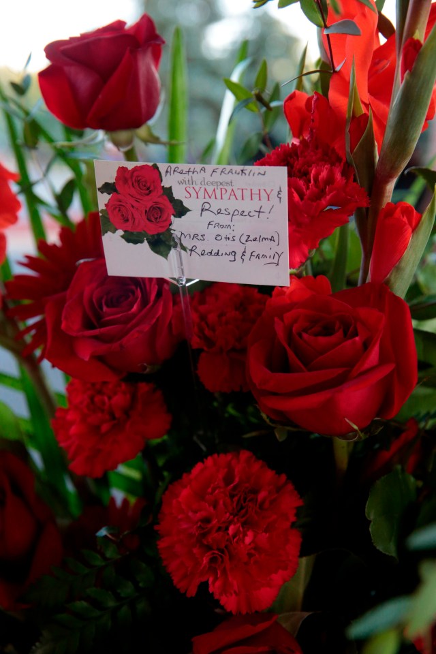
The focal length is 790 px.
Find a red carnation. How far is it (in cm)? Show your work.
Position in the image: (230, 531)
Edge pixels: (216, 454), (245, 612)
Size in pixels = √((245 − 216)² + (612 − 454)²) = 161 px
Actual size ≈ 7.5 cm
Depth = focal length × actual size / size in pixels = 790 × 7.5 / 161 = 36.8 cm
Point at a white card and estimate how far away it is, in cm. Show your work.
Position in the image: (198, 221)
Edge pixels: (99, 208), (287, 233)
Size in pixels = √((287 − 99)² + (233 − 208)²) = 190 px
Actual size ≈ 8.8 cm
Depth = focal length × actual size / size in pixels = 790 × 8.8 / 190 = 36.6 cm
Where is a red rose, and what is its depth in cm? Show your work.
Position in the image: (332, 355)
Edge pixels: (247, 364), (415, 349)
Size in pixels = √((415 − 247)² + (364 − 349)²) = 169 px
Actual size ≈ 7.4 cm
Depth = focal length × actual size / size in pixels = 790 × 7.4 / 169 = 34.6 cm
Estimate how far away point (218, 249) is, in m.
0.371
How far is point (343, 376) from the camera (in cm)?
34.0
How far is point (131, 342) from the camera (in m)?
0.395
